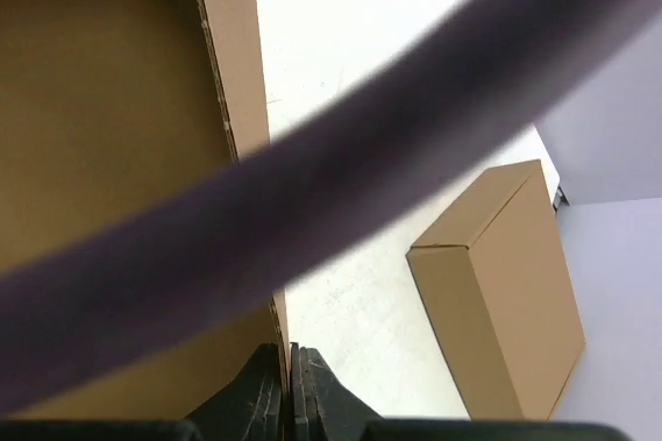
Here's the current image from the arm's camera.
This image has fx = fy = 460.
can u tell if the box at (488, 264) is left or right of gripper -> Right.
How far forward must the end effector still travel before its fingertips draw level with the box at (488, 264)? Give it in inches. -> 7.7 in.
